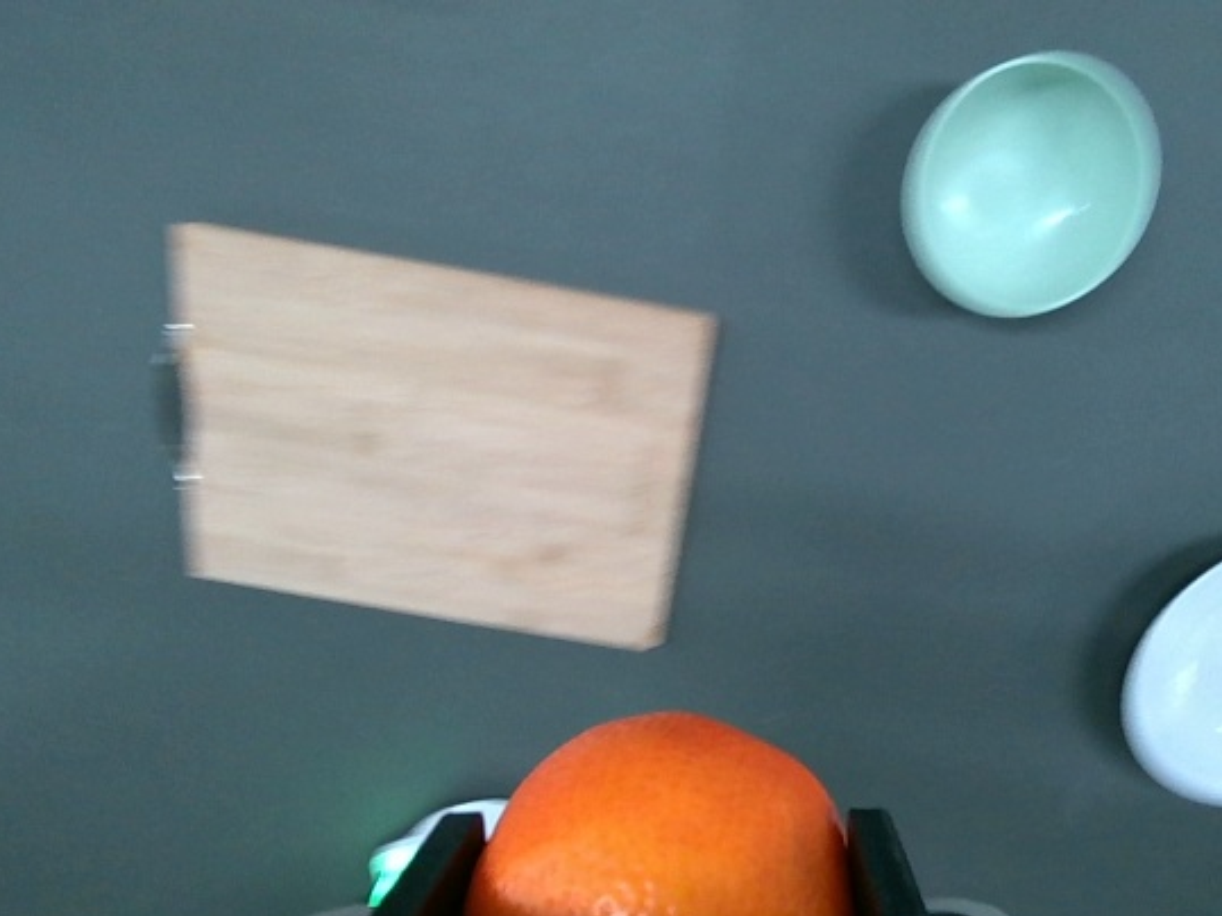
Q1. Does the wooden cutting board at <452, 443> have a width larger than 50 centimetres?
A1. Nope

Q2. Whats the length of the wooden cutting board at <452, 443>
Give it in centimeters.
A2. Roughly 33.5 centimetres.

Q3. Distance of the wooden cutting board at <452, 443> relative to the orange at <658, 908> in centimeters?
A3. Close to 50.0 centimetres.

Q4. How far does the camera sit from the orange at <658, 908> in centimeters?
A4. Close to 12.5 centimetres.

